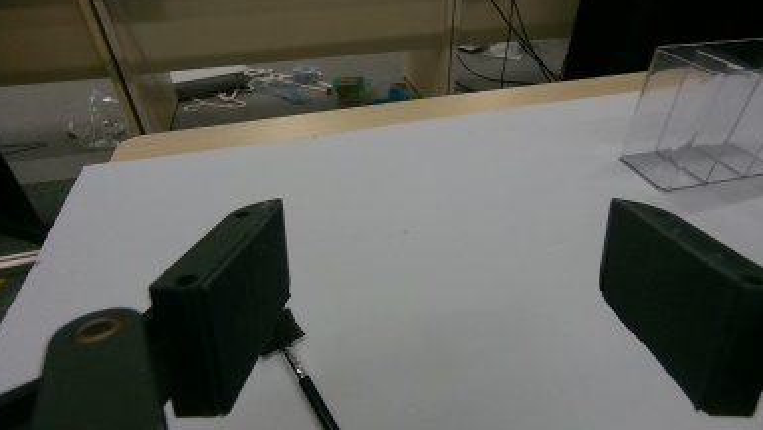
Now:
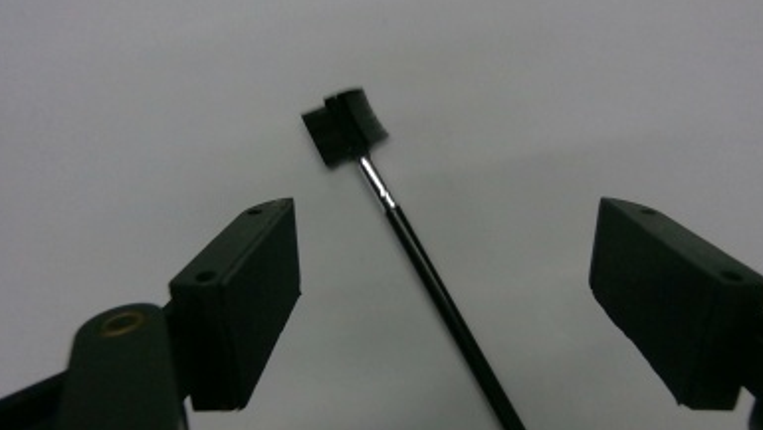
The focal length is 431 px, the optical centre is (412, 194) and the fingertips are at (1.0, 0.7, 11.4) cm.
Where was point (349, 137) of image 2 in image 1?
[278, 335]
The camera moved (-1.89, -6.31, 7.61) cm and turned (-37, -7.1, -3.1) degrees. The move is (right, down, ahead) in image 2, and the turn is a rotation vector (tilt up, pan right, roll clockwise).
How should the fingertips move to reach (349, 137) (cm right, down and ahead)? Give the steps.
Match in image 1: (278, 335)
Lens distortion: small
Without the rotation = (278, 335) rotated by (37, 7.1, 3.1) degrees = (336, 40)
Disparity in y = 40 - 137 = -97 px
Pixels from centre = 40 - 194 = -154 px
Depth = (focal length * move down - pixels from centre * move ahead) / disparity = (431 * (-6.31) - (-154) * 7.61) / (-97) = (-2719.61 - (-1171.94)) / (-97) = -1547.67 / (-97) = 16.0 cm
Right of the camera = (x - centre x) * depth / focal length = (349 - 412) * 16.0 / 431 = -2.3 cm
Down from the camera = (y - centre y) * depth / focal length = (137 - 194) * 16.0 / 431 = -2.1 cm
From the fingertips = (right, down, depth) - fingertips = (-2.3, -2.1, 16.0) - (1.0, 0.7, 11.4) = (-3.3, -2.8, 4.6) cm
Between the fingers? no
